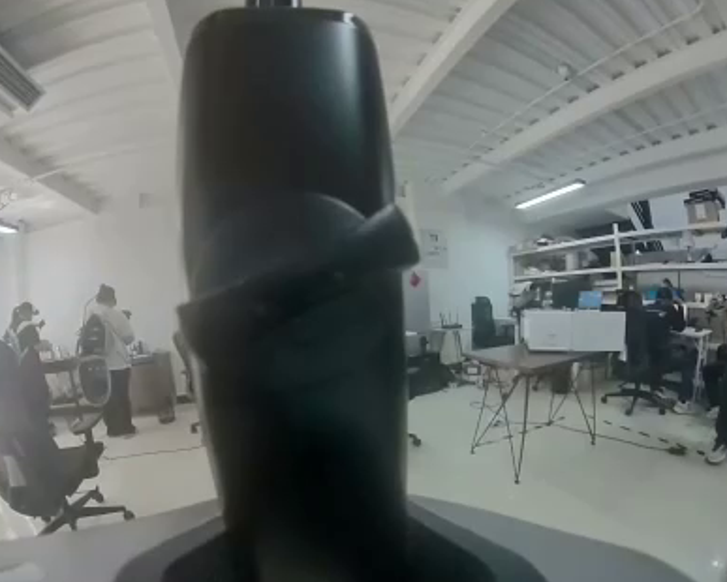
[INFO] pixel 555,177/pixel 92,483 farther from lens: pixel 555,177
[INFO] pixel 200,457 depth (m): 1.8
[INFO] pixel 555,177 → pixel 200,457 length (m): 5.7
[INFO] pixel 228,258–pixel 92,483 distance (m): 2.6
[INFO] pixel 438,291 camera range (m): 4.1
